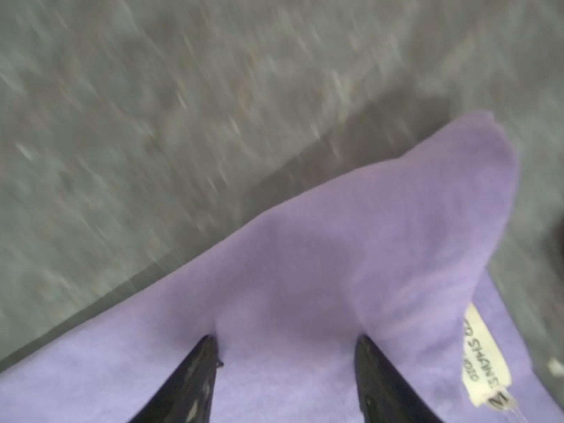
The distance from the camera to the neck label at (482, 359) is 92 millimeters.
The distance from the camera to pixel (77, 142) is 91 millimeters.
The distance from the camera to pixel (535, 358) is 93 millimeters.
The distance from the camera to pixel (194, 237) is 94 millimeters.
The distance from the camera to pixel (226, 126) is 88 millimeters.
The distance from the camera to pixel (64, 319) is 101 millimeters.
